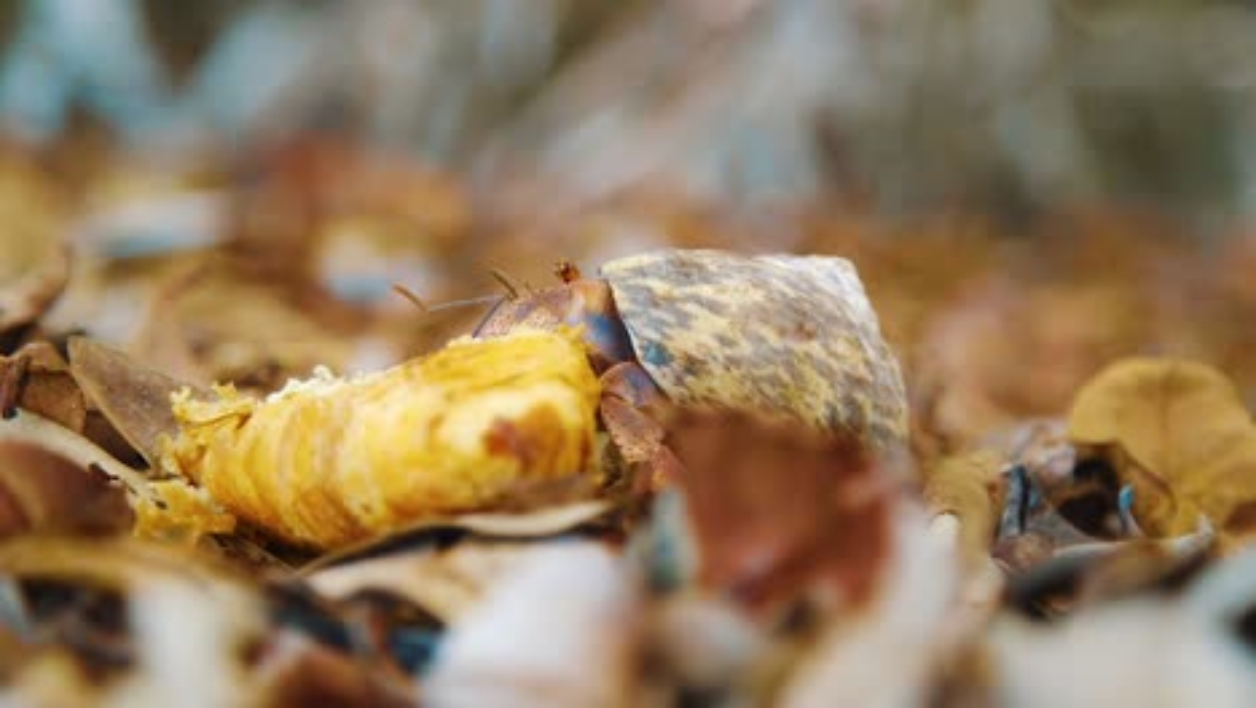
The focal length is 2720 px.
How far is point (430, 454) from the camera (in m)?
0.349
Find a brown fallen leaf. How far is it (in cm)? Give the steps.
Pixel: (127, 395)
Edges: (73, 339), (167, 435)
Span in pixels = √((167 − 73)² + (435 − 339)²) = 134 px
Physical span ≈ 2.1 cm
Distance = focal length × physical span / span in pixels = 2720 × 2.1 / 134 = 42.6 cm
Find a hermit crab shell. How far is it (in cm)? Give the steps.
Pixel: (763, 336)
Edges: (602, 274), (903, 390)
Span in pixels = √((903 − 602)² + (390 − 274)²) = 323 px
Physical span ≈ 4.7 cm
Distance = focal length × physical span / span in pixels = 2720 × 4.7 / 323 = 39.6 cm
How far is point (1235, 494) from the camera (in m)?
0.432
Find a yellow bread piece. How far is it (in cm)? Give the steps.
Pixel: (395, 438)
Edges: (170, 470), (594, 400)
Span in pixels = √((594 − 170)² + (470 − 400)²) = 430 px
Physical span ≈ 5.7 cm
Distance = focal length × physical span / span in pixels = 2720 × 5.7 / 430 = 36.1 cm
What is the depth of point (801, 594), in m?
0.309
